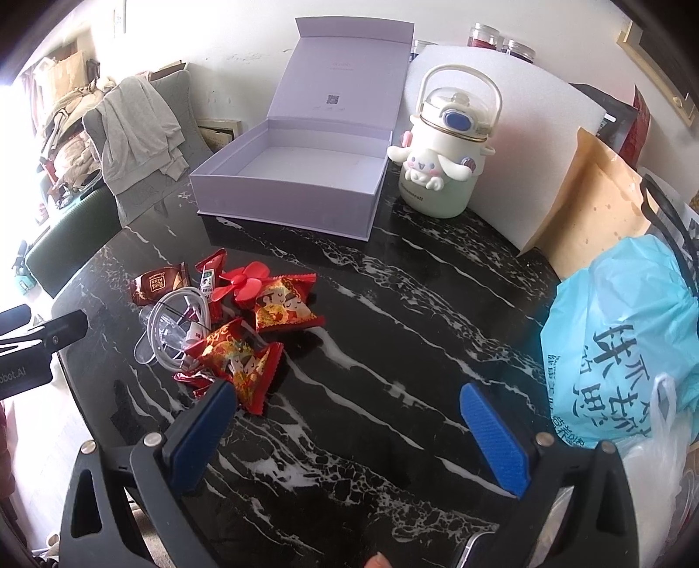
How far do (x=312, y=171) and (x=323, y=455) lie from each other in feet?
1.198

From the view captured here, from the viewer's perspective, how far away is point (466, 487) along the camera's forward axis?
0.496ft

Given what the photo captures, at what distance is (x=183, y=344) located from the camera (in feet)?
0.606

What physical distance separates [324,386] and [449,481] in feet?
0.398

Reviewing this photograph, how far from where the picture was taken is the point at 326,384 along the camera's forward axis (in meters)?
0.196

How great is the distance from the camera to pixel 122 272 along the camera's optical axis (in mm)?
240

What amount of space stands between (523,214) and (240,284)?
1.120 ft

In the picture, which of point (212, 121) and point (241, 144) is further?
point (212, 121)

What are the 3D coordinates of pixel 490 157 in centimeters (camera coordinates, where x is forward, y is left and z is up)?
(28.5, -19.2, 19.3)

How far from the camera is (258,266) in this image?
8.84 inches

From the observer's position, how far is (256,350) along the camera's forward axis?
0.676 feet

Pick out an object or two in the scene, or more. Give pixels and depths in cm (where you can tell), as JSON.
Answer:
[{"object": "open white cardboard box", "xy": [288, 174]}, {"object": "white cartoon kettle-shaped bottle", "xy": [441, 161], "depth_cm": 23.9}, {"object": "black marble-veined table", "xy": [393, 331], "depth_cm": 22.6}]

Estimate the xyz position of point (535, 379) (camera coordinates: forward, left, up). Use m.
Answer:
(0.205, -0.181, -0.074)

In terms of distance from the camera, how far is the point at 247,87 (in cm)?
65.8

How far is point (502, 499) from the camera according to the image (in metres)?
0.142

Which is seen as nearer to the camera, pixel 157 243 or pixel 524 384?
pixel 524 384

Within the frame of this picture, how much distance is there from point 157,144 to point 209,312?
894 millimetres
